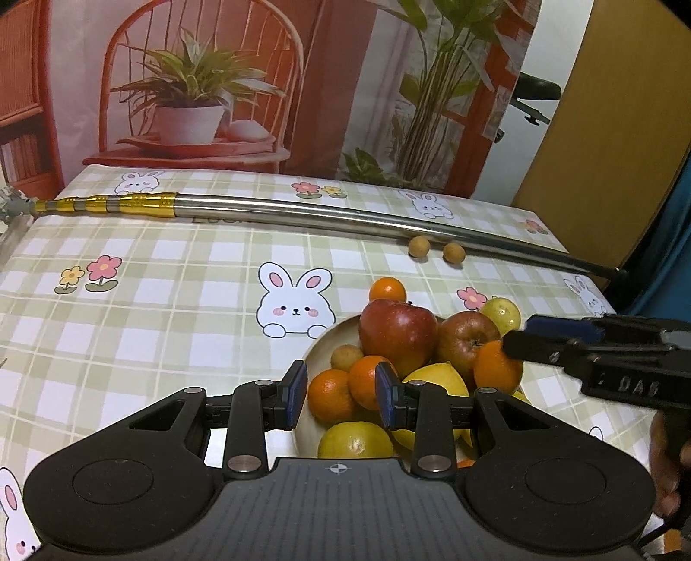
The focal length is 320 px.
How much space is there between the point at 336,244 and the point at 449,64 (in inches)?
19.85

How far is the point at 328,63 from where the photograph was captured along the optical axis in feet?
1.617

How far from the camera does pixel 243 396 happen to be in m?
0.091

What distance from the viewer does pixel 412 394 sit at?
102 mm

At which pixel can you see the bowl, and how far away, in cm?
(322, 350), 23.3 cm

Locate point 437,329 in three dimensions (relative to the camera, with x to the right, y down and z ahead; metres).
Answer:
(0.069, 0.027, 0.224)

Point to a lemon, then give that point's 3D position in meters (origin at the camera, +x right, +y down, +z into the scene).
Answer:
(356, 440), at (0.009, 0.084, 0.168)

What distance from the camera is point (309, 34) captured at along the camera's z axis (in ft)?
1.453

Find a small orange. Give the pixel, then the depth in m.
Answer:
[388, 289], 0.285 m

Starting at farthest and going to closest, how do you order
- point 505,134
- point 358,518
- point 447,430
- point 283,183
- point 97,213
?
point 505,134 > point 283,183 > point 97,213 > point 447,430 > point 358,518

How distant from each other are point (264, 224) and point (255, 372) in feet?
0.623

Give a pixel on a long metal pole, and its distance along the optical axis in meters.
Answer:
(346, 216), 0.365 meters

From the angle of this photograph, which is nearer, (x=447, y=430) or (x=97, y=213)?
(x=447, y=430)

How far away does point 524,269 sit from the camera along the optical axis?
42.1 centimetres

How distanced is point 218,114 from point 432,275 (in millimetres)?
486

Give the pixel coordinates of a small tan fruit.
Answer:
(346,357)

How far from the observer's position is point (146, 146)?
1.683 ft

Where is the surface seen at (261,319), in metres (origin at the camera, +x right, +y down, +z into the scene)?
(-0.066, 0.024, 0.266)

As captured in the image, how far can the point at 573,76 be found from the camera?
0.421 m

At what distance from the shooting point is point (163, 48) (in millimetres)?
384

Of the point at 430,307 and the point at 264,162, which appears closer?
the point at 430,307

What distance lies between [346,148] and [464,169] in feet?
1.009
